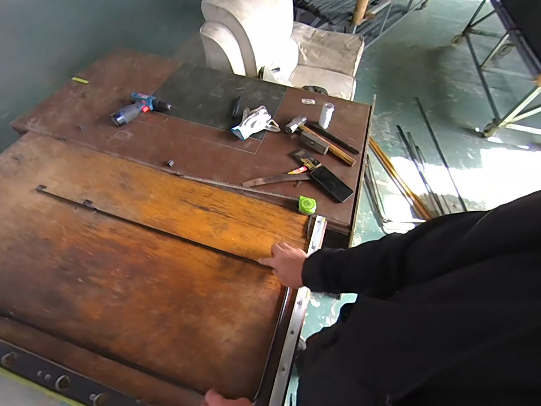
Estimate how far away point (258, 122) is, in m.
1.018
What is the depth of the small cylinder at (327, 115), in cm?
102.7
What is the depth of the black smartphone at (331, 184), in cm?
89.5
